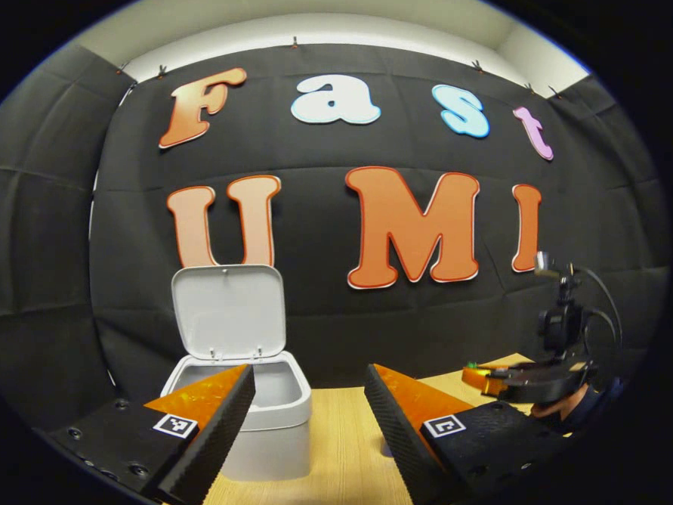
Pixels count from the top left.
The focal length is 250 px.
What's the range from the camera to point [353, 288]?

Around 59.0 cm.

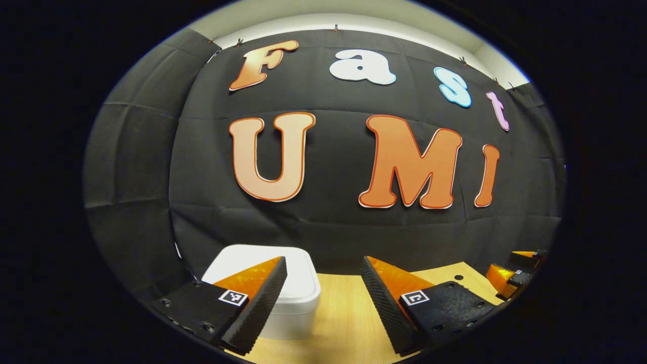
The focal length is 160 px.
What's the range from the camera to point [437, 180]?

Around 42.5 cm.

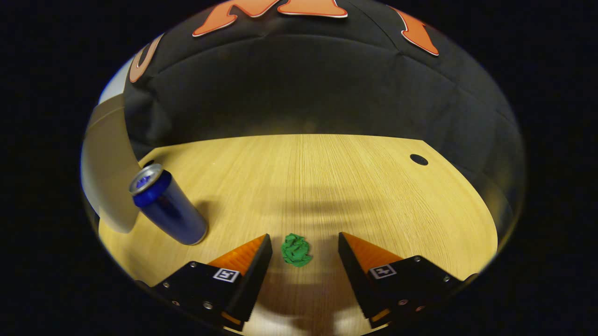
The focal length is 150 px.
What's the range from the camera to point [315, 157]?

Around 31.0 cm.

